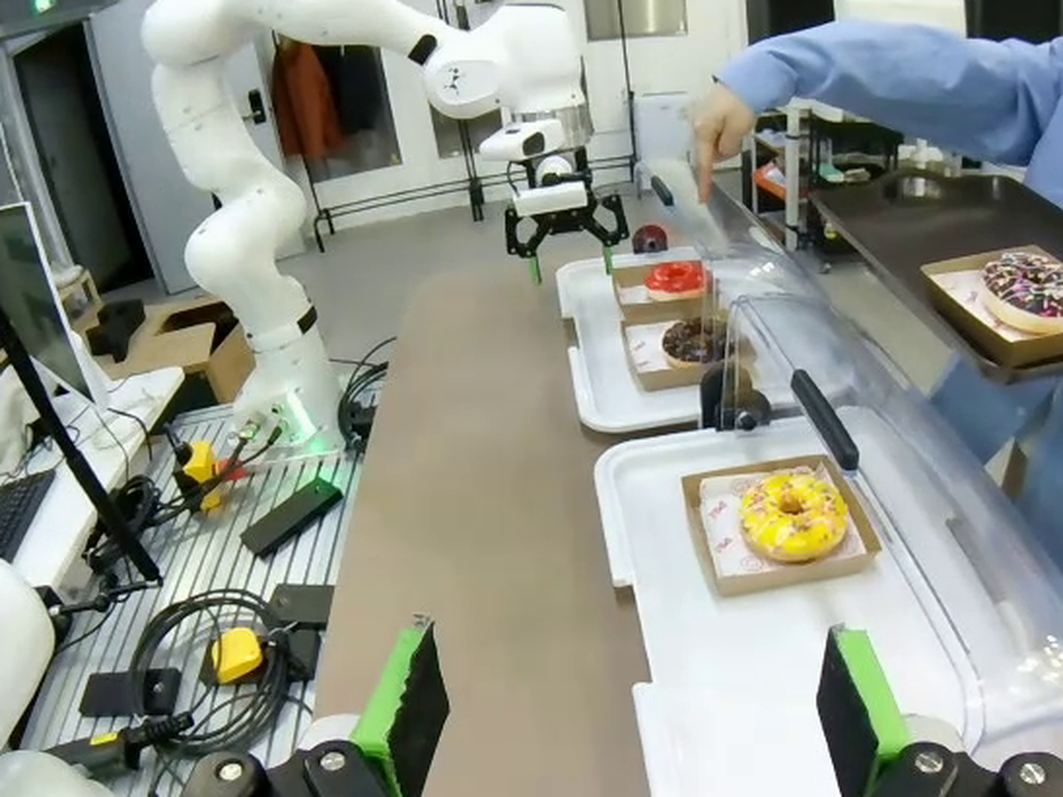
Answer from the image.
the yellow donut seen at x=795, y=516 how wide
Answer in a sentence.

My estimate is 3.6 inches.

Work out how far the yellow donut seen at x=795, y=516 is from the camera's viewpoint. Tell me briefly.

Around 22.8 inches.

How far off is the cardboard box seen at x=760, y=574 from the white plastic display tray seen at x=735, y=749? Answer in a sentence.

My estimate is 5.9 inches.

